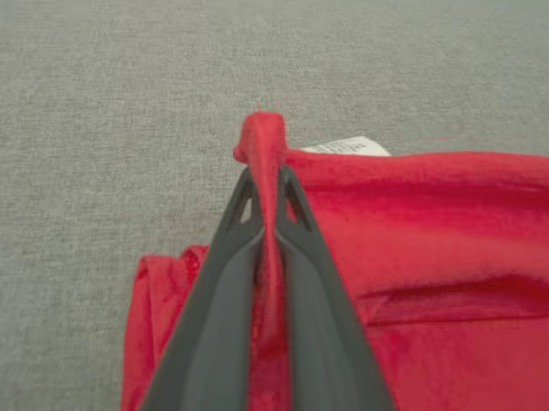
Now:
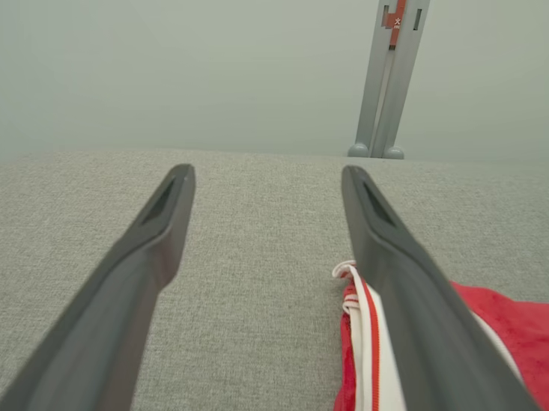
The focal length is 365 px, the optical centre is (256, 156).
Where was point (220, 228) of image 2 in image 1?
[176, 102]
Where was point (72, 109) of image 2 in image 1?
out of view
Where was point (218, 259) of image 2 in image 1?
[180, 155]
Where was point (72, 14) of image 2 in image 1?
out of view
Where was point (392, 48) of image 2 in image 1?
out of view
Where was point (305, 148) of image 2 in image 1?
out of view
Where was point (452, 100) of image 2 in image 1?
out of view
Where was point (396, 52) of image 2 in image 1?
out of view
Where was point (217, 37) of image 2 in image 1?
out of view
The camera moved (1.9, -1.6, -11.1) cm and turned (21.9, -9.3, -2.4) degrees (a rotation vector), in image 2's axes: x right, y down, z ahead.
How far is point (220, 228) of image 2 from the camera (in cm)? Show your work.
Match in image 1: (176, 102)
Lens distortion: small
Corrected for the turn = (176, 102) rotated by (-21.9, 9.3, 2.4) degrees = (236, 241)
Parallax in x = 236 − 220 = 16 px
Pixels from centre = 236 − 256 = -20 px
Depth = (focal length × move right − pixels from centre × move ahead) / parallax = (365 × 1.9 − (-20) × (-11.1)) / 16 = (693.5 − 222) / 16 = 471.5 / 16 = 29.5 cm
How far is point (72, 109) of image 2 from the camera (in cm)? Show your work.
Match in image 1: out of view, so can't triangulate
Depth ≈ 72.2 cm
